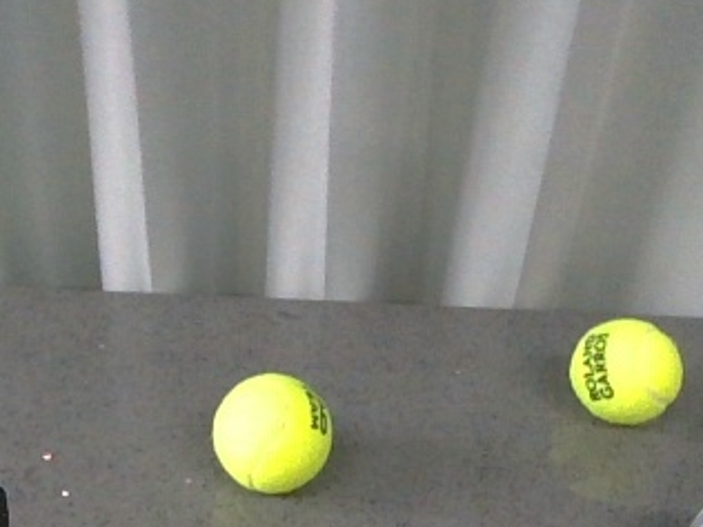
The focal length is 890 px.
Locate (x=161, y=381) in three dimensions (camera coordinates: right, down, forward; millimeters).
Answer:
(-129, 80, 592)

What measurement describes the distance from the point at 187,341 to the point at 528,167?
0.916 ft

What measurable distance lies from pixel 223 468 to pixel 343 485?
2.84 inches

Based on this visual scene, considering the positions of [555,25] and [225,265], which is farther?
[225,265]

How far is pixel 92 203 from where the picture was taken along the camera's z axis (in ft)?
2.245

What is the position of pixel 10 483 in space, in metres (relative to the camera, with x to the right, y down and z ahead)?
(-0.195, 0.126, 0.486)

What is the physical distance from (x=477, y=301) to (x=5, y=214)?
1.253ft

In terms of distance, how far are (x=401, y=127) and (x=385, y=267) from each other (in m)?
0.117

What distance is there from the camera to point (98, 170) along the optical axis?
0.657 m

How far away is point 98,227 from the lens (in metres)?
0.691

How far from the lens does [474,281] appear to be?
0.722 m

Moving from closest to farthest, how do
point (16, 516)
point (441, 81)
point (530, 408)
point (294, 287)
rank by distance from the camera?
1. point (16, 516)
2. point (530, 408)
3. point (441, 81)
4. point (294, 287)

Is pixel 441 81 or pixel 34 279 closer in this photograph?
pixel 441 81

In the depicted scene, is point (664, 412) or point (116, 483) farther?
point (664, 412)

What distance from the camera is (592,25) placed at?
630mm

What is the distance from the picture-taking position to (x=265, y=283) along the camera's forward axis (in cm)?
72.5

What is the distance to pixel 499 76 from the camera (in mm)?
650

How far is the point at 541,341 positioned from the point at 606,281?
101 mm

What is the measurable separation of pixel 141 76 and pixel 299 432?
11.14 inches

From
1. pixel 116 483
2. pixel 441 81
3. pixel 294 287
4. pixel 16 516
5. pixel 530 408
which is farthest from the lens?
pixel 294 287

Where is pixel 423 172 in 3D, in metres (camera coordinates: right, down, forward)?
(0.054, -0.068, 0.693)

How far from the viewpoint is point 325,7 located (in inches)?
23.64

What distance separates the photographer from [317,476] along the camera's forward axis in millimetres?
519
